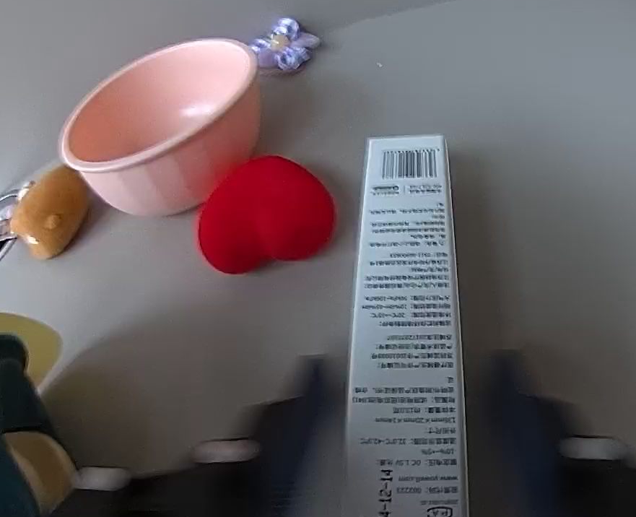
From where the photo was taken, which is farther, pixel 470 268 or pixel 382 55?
pixel 382 55

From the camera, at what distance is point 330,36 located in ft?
0.859

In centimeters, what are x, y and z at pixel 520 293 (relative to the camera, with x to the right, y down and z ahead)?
(6.6, 1.2, 13.4)

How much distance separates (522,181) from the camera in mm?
162

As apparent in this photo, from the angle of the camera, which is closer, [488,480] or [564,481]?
[564,481]

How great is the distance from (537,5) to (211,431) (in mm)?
342

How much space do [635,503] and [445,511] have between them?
40 mm

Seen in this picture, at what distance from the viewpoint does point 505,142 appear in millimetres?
177

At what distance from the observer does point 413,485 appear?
0.084 meters

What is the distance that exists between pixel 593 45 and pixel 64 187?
31.4 centimetres

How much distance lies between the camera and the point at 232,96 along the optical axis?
148mm

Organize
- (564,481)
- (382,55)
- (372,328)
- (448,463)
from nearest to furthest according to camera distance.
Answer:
(564,481) → (448,463) → (372,328) → (382,55)

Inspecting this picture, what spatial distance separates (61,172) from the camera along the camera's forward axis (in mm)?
180

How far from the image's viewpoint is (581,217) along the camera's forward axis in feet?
0.480

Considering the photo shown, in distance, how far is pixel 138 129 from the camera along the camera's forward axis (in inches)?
7.71

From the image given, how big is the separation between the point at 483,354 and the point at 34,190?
0.645ft

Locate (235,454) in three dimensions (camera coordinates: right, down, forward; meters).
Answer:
(-0.018, 0.038, 0.081)

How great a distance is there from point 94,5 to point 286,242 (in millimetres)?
183

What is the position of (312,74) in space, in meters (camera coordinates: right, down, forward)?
(-0.006, -0.102, 0.234)

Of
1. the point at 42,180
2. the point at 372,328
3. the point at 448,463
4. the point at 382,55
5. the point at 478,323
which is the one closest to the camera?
the point at 448,463

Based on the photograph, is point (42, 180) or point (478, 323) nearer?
point (478, 323)

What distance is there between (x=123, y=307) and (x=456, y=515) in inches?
5.39

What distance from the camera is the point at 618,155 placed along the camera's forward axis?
0.533 feet
